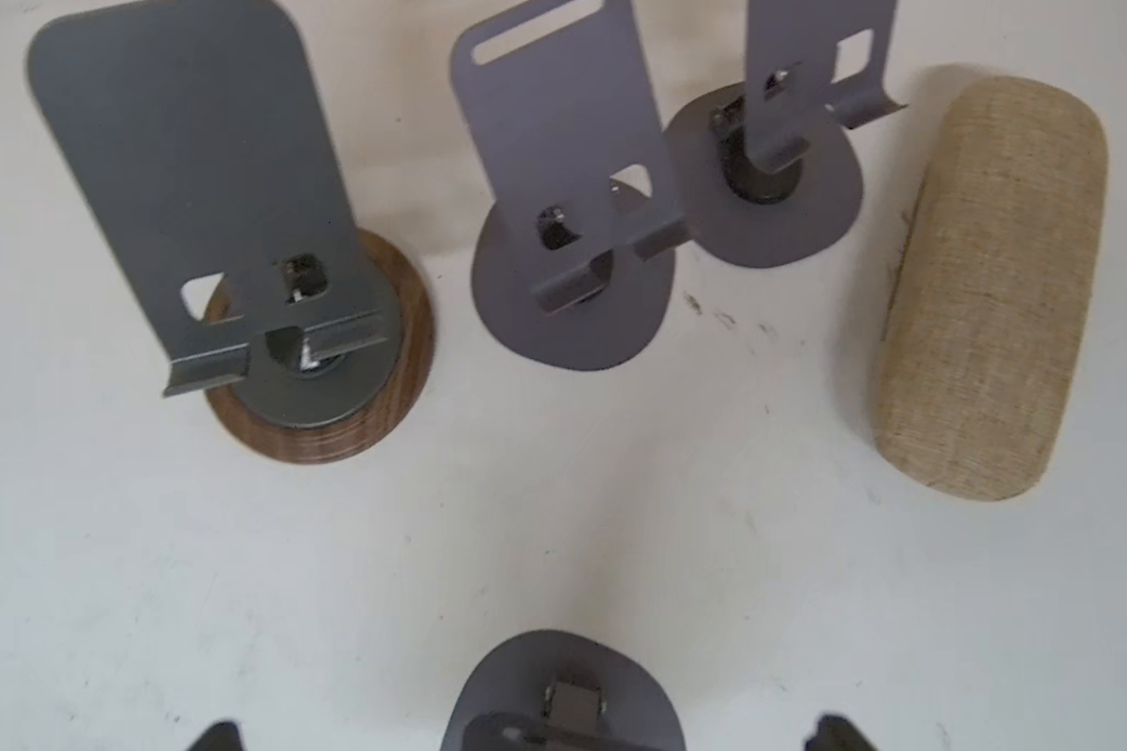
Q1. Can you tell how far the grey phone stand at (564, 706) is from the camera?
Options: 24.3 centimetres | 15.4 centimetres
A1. 24.3 centimetres

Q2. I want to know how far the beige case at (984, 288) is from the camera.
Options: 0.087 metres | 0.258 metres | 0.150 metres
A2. 0.258 metres

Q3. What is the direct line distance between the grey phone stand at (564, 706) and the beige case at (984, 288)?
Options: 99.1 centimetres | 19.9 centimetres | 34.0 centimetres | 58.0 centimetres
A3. 19.9 centimetres

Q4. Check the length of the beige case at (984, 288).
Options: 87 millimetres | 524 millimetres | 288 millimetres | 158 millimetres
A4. 158 millimetres

